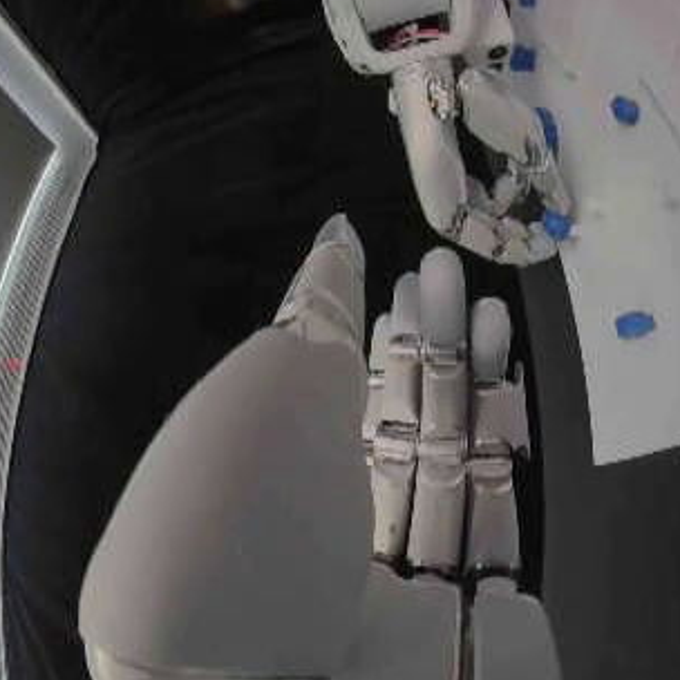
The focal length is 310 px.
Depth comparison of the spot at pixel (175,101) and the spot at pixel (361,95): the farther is the spot at pixel (175,101).
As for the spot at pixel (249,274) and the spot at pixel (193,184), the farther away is the spot at pixel (193,184).
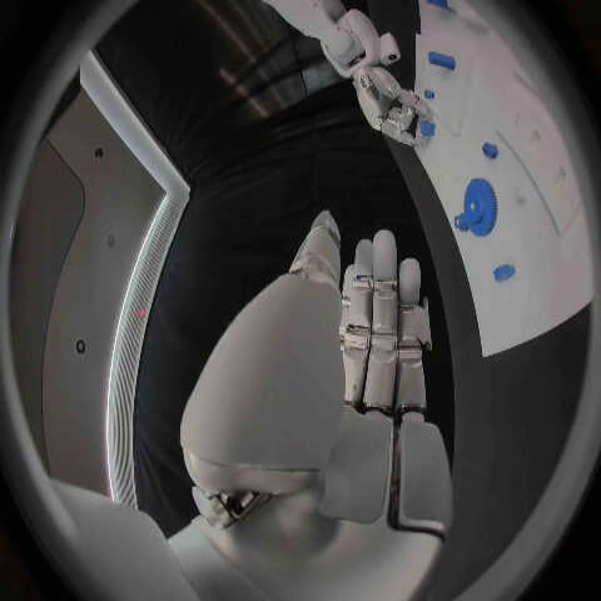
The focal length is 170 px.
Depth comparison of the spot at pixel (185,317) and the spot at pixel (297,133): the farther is the spot at pixel (297,133).
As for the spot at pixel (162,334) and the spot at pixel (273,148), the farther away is the spot at pixel (273,148).
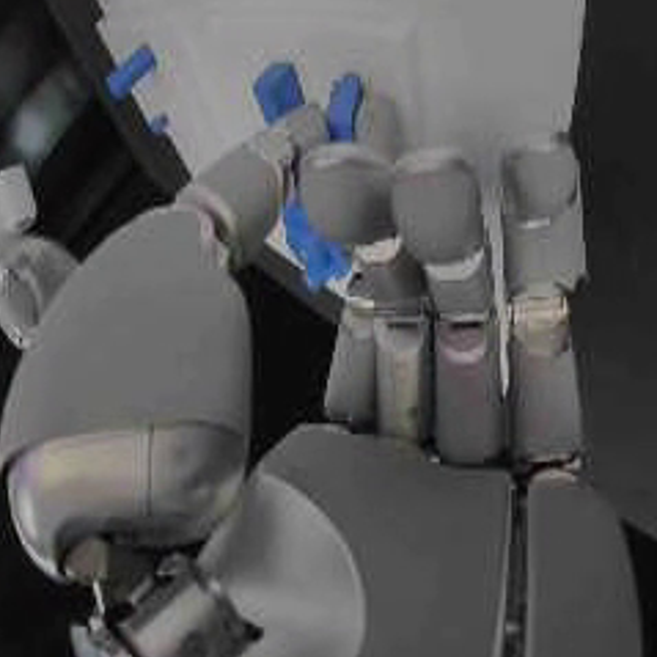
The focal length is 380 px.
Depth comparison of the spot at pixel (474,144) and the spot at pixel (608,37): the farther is the spot at pixel (474,144).
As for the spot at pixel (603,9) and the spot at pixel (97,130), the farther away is the spot at pixel (97,130).
